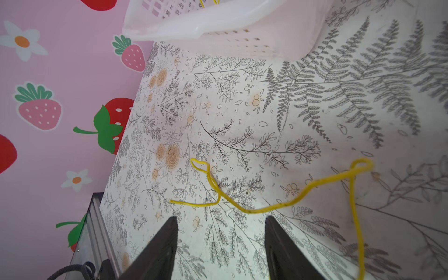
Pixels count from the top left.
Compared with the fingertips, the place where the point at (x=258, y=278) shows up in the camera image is lower.
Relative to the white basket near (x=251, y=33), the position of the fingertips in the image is lower.
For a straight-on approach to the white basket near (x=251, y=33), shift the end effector 23 millimeters right and 98 millimeters up.
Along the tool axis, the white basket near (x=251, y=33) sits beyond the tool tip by 67 millimeters.
